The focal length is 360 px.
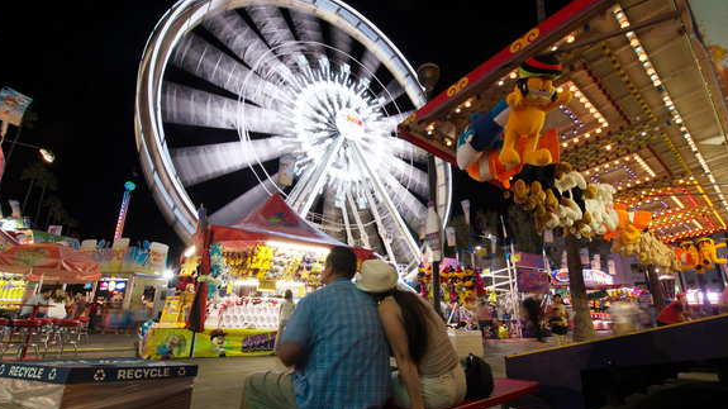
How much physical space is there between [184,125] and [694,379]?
38.8 feet

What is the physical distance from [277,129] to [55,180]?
30.6 meters

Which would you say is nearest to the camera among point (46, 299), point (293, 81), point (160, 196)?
point (46, 299)

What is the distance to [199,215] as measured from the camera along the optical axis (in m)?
8.05

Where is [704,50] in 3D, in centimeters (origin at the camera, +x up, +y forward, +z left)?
(52, 122, -115)

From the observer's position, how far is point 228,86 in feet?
36.2

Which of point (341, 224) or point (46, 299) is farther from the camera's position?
point (341, 224)

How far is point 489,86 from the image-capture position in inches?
132

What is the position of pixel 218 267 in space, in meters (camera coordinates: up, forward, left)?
(-1.24, 6.85, 2.82)

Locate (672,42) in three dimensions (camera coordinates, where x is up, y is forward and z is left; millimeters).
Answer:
(1263, 2838, -2418)

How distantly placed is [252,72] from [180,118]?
2829 millimetres

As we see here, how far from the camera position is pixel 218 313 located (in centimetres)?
680

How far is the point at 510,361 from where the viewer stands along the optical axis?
99.7 inches

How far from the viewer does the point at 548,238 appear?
42.2 feet

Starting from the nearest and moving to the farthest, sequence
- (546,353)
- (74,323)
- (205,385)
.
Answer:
(546,353), (205,385), (74,323)

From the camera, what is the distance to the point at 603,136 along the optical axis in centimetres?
414

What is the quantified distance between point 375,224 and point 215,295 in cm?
996

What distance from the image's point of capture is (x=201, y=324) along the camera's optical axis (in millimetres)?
6185

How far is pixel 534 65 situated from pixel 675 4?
3.16 ft

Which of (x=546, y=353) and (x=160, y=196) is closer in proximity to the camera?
(x=546, y=353)

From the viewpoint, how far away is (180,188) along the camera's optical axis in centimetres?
950

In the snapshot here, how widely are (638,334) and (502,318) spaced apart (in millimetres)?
14056

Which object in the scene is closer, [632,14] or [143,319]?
[632,14]
